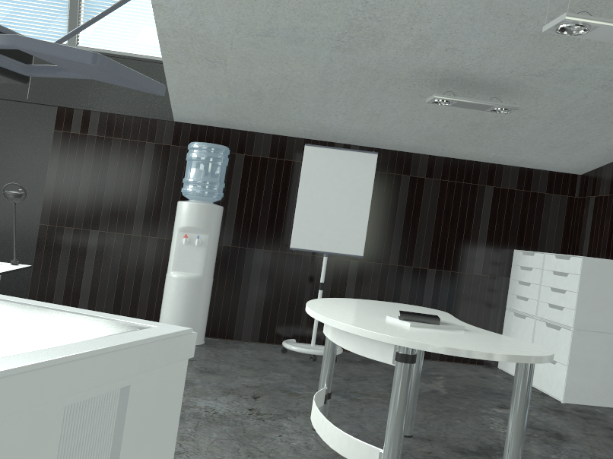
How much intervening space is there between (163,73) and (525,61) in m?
3.41

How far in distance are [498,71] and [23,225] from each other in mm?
4340

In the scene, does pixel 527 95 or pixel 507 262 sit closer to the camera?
pixel 527 95

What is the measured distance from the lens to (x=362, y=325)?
287 centimetres

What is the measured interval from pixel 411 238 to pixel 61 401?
5881 mm

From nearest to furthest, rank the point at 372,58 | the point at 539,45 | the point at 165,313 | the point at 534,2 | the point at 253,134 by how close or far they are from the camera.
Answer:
the point at 534,2 < the point at 539,45 < the point at 372,58 < the point at 165,313 < the point at 253,134

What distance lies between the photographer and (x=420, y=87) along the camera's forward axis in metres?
4.90

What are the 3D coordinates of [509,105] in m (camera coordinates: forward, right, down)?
(4.64, 1.39, -0.85)

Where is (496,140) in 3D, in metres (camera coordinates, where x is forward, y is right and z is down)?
(5.92, 1.66, -0.78)

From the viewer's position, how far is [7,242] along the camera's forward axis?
20.1 feet

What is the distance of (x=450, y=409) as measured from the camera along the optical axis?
15.5 feet

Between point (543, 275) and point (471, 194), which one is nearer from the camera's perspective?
point (543, 275)

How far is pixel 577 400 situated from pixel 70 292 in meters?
4.46

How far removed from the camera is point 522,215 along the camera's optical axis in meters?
6.68

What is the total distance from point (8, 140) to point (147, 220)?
1.46m

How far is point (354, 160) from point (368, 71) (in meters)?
1.45

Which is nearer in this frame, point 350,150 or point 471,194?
point 350,150

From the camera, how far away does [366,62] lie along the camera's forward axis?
4.56m

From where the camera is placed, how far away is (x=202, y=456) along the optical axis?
3.21m

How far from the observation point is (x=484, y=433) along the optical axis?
4223 millimetres

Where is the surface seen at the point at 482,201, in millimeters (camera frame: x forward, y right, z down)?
(6629, 1723, -273)

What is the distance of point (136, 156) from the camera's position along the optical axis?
6250 mm

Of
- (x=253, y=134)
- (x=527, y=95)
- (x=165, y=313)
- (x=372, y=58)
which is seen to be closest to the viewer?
(x=372, y=58)
